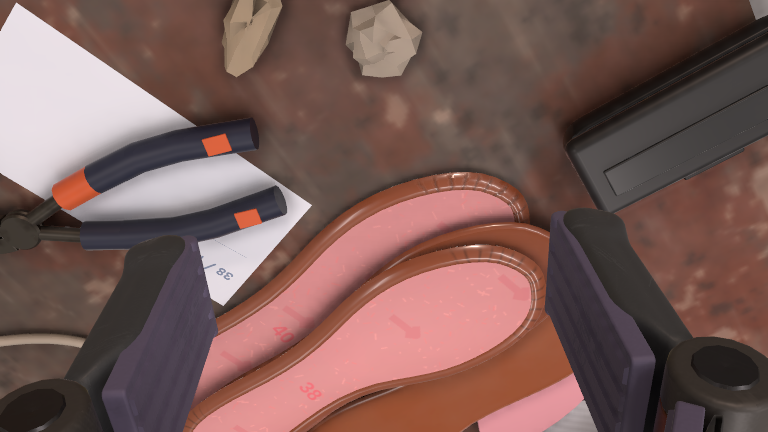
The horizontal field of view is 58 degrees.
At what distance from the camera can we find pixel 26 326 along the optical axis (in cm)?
40.1

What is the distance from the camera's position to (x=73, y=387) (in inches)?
3.93

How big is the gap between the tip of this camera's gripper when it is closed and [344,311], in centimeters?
24.4

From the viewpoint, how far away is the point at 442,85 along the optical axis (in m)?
0.332

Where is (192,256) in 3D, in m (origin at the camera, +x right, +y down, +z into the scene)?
(-0.037, 0.008, 0.134)

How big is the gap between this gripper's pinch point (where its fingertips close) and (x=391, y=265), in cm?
23.4

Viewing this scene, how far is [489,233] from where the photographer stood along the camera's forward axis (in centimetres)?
35.9

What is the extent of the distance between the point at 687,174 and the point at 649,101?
0.043m

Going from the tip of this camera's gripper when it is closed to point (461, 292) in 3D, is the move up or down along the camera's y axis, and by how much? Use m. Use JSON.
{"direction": "down", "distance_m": 0.025}

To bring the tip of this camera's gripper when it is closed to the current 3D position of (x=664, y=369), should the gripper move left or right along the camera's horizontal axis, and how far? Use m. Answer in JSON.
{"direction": "right", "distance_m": 0.041}

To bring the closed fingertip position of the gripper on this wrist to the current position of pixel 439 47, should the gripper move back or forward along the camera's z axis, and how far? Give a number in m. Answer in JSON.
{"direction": "forward", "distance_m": 0.188}

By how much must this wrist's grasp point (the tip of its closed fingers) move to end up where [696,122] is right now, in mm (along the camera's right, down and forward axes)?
(143, -59, 178)

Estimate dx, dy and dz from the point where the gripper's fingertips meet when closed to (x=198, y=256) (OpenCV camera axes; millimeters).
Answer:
(-36, -8, 1)

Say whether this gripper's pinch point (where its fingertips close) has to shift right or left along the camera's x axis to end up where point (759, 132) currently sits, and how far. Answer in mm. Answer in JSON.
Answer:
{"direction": "right", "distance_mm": 174}

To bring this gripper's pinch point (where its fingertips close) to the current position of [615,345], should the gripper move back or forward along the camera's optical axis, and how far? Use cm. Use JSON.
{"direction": "back", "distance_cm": 3.1}

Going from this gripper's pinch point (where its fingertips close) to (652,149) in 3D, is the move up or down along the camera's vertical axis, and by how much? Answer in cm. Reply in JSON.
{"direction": "up", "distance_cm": 4.7}

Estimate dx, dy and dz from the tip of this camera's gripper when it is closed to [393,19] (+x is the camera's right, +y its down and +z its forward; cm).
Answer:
(0.5, -10.4, 17.4)

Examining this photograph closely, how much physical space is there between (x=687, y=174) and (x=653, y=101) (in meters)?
0.042

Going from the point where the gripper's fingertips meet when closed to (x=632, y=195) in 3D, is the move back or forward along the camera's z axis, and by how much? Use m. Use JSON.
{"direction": "forward", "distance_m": 0.197}

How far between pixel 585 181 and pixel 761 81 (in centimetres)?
8.6
